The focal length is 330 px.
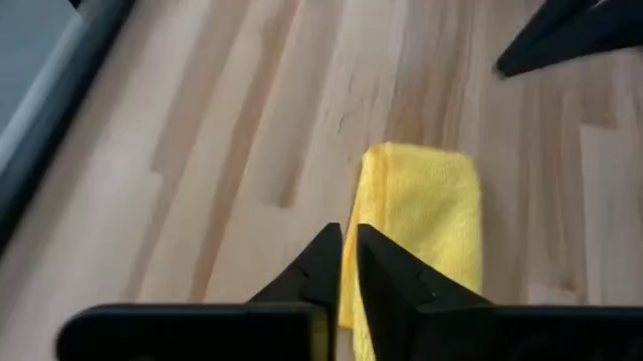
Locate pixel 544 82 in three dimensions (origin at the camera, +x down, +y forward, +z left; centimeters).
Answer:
(-8.9, 28.4, -19.4)

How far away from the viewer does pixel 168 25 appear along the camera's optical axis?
0.921 ft

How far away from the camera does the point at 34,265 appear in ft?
0.700

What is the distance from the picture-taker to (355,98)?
10.55 inches

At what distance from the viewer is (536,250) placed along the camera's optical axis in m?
0.237

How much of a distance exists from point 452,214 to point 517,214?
0.071 metres

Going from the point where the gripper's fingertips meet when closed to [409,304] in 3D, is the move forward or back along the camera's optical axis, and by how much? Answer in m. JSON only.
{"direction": "back", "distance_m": 0.050}

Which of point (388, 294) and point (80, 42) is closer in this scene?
point (388, 294)

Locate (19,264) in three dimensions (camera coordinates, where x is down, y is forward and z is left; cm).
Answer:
(5.4, 21.3, 20.1)

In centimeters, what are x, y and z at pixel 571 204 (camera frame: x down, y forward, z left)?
(1.6, 25.0, -19.2)

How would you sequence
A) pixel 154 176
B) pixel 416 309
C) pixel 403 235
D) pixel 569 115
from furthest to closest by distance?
1. pixel 569 115
2. pixel 154 176
3. pixel 403 235
4. pixel 416 309

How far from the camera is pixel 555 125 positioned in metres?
0.271

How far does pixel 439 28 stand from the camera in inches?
11.66

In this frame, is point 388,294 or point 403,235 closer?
point 388,294

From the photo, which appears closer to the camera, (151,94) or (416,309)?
(416,309)

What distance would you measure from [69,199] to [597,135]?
41.6 cm

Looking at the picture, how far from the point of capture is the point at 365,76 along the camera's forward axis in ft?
0.903

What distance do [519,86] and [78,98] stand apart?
0.363 metres

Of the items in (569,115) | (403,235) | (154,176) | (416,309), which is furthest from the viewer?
(569,115)

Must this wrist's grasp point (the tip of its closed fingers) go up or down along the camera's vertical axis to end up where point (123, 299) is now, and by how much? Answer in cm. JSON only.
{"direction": "down", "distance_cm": 5.7}

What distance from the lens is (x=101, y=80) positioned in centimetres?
26.0

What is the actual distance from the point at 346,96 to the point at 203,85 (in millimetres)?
117

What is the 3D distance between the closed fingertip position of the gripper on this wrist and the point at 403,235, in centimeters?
10.7

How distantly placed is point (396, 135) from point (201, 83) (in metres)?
0.163

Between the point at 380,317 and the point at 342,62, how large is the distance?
243 millimetres

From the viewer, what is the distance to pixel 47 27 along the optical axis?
0.267 meters

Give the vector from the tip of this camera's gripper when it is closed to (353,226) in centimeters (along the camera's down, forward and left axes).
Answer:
(1.1, 12.1, -1.1)
